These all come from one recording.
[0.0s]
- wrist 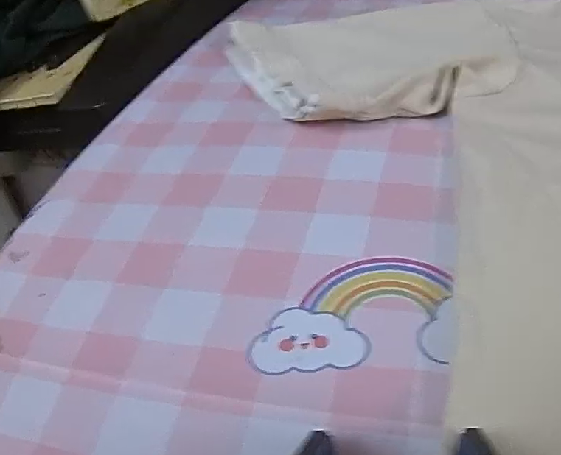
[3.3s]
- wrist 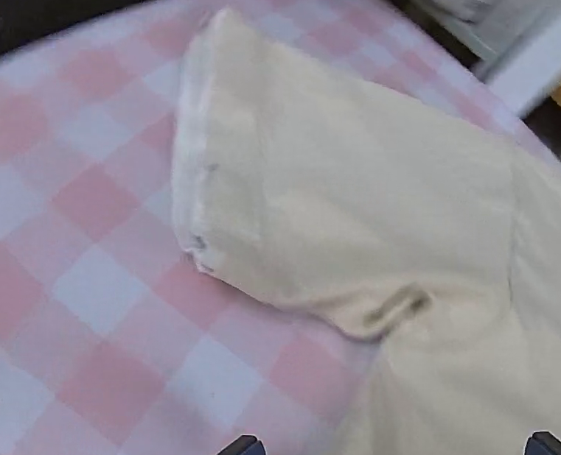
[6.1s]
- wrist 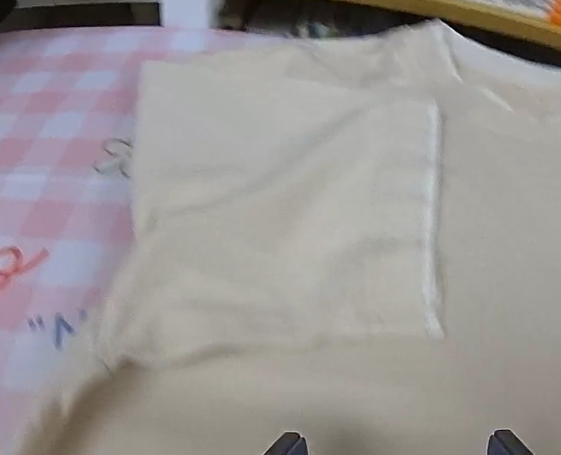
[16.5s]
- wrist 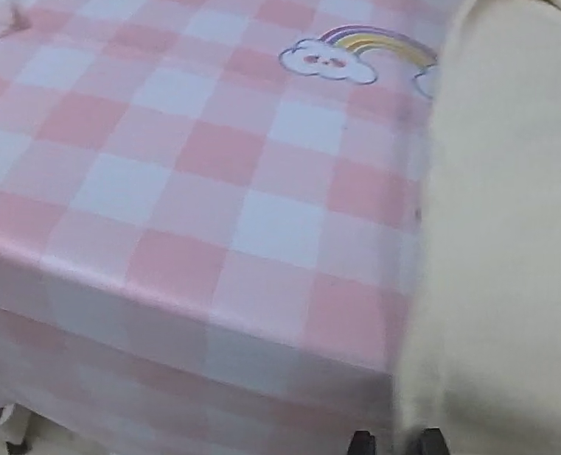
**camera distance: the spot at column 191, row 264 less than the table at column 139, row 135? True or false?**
True.

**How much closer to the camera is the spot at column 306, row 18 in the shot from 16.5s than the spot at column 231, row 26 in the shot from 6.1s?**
17.5 centimetres.

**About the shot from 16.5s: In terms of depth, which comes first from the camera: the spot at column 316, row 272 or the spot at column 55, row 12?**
The spot at column 316, row 272.

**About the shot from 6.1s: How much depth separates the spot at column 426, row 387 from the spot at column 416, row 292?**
Around 3.3 centimetres.

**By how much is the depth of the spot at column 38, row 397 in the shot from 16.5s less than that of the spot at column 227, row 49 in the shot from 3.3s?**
6.0 centimetres.

